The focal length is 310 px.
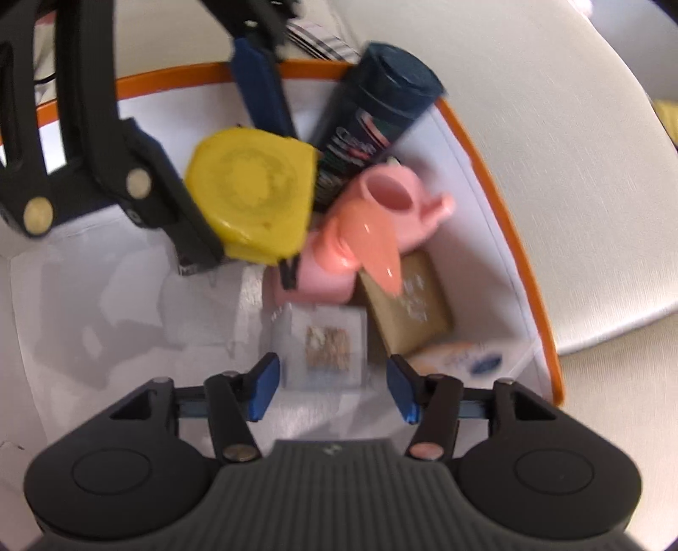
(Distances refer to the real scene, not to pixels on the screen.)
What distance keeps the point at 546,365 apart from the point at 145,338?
0.886ft

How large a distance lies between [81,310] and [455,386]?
24.3 centimetres

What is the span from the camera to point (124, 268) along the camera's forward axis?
20.2 cm

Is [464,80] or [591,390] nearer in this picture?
[591,390]

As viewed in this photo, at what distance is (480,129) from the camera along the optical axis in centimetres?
31.2

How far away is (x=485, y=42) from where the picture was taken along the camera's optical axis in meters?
0.269

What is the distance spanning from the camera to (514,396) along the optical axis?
0.261ft

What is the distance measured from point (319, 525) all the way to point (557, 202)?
35.0cm

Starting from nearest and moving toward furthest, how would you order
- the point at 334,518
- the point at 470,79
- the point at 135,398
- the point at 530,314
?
1. the point at 334,518
2. the point at 135,398
3. the point at 530,314
4. the point at 470,79

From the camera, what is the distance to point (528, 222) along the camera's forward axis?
30.0 cm

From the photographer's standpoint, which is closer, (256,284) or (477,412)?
(477,412)

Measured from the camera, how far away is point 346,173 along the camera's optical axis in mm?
213

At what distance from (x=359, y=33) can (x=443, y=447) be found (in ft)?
2.012

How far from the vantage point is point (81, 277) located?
188mm

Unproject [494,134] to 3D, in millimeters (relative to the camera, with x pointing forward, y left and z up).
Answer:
(300, -180, 181)

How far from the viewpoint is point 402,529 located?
0.039 meters

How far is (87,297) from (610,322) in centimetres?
44.1

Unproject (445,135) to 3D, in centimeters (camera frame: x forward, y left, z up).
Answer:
(19.6, -7.6, 11.1)

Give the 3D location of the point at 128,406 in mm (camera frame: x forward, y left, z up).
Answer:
(69, 56, -30)

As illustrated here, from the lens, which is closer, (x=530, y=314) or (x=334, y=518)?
(x=334, y=518)

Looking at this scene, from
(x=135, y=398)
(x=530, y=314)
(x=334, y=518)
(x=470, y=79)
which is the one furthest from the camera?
(x=470, y=79)

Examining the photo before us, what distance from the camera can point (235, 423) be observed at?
0.227ft

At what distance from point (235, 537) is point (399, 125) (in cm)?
19.7
